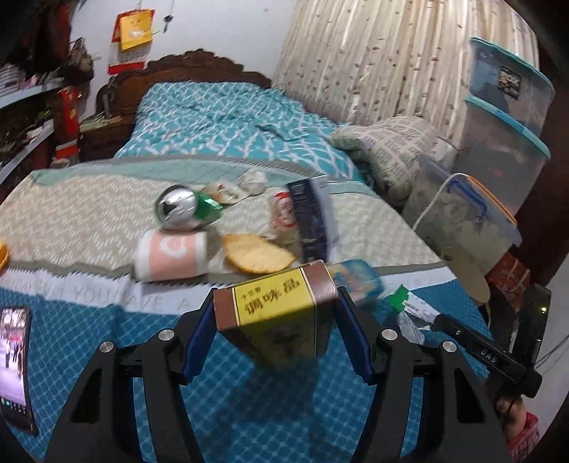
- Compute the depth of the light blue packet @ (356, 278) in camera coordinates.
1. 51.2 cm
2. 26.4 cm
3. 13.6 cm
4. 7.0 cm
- 2. 26.4 cm
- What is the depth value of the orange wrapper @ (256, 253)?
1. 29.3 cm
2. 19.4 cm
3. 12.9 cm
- 1. 29.3 cm
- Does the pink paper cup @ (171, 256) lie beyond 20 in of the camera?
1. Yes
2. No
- 2. No
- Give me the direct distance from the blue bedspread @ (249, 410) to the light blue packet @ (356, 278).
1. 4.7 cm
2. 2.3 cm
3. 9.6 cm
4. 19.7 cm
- 4. 19.7 cm
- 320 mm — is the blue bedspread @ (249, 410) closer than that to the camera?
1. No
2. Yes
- 2. Yes
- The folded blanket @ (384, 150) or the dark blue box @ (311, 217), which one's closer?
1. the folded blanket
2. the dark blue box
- 2. the dark blue box
